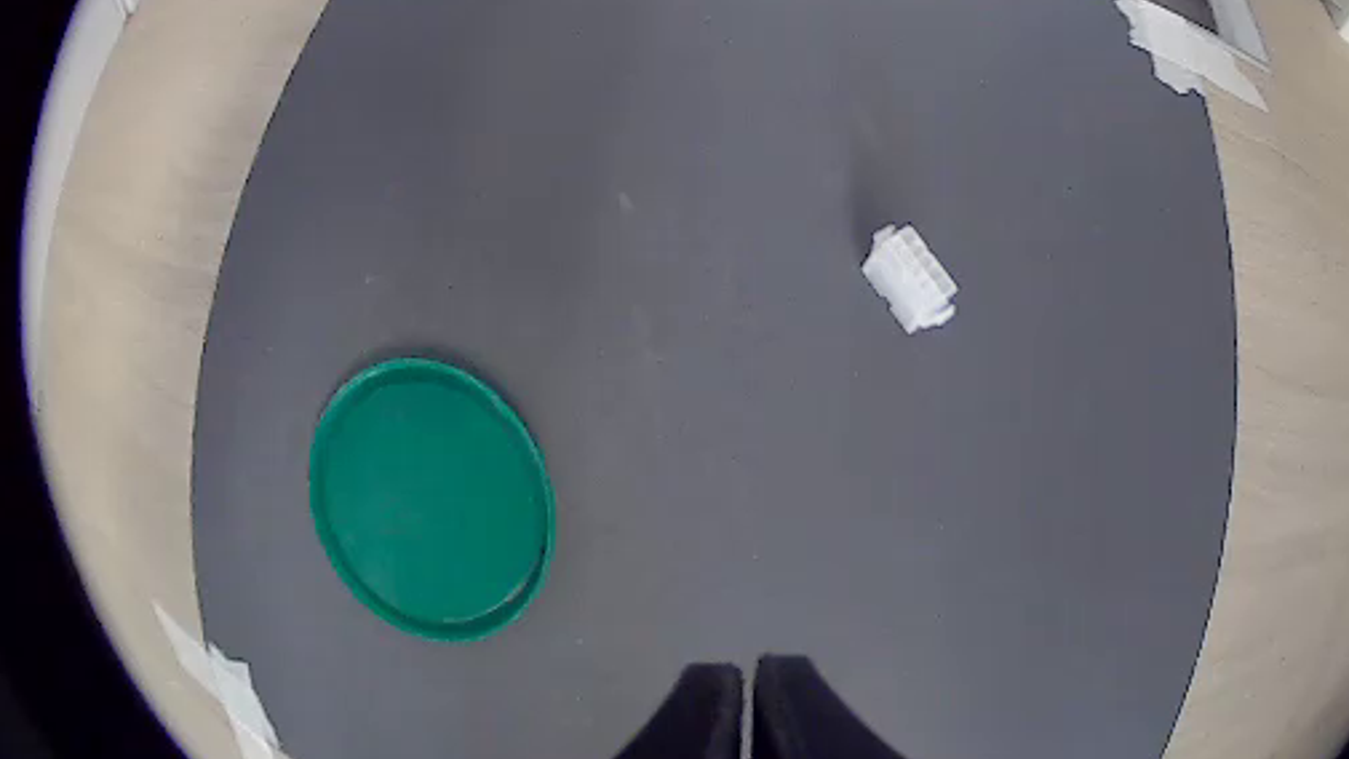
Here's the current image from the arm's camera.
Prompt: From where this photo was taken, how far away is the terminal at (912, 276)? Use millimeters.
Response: 204

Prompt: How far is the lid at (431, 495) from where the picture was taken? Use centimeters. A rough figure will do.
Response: 19

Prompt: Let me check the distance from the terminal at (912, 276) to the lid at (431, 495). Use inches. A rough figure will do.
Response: 6

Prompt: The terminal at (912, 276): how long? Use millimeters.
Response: 32

